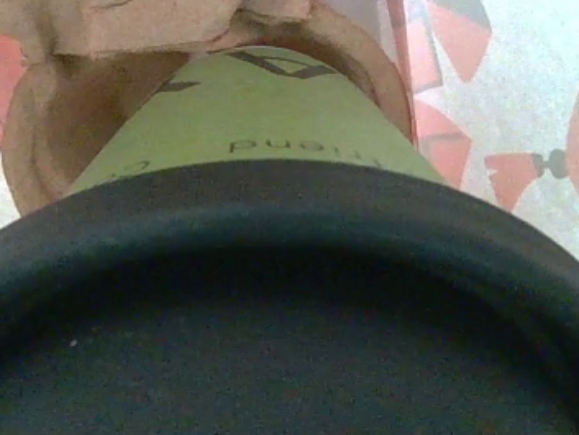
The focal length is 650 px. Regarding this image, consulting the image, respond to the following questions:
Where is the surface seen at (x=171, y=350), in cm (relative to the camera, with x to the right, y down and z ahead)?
(-1.0, 1.1, 5.5)

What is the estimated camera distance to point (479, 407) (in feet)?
0.185

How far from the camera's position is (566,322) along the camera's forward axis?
0.209ft

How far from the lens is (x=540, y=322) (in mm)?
68

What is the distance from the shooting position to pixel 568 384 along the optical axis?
7.3 cm

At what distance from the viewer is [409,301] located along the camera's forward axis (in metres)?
0.062

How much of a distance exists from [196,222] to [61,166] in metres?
0.105

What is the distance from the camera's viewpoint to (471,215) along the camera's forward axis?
63mm

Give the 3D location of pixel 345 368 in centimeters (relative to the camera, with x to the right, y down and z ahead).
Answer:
(0.5, 1.3, 5.5)

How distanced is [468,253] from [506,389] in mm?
13

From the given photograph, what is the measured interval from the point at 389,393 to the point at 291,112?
0.159 feet

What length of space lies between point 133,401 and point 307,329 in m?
0.016

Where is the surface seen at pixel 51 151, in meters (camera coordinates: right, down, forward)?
(-0.056, -0.015, 0.148)

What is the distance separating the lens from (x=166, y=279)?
0.061 m

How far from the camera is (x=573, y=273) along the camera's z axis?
0.065 metres

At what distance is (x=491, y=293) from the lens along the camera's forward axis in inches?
2.56

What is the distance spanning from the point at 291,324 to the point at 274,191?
12 mm
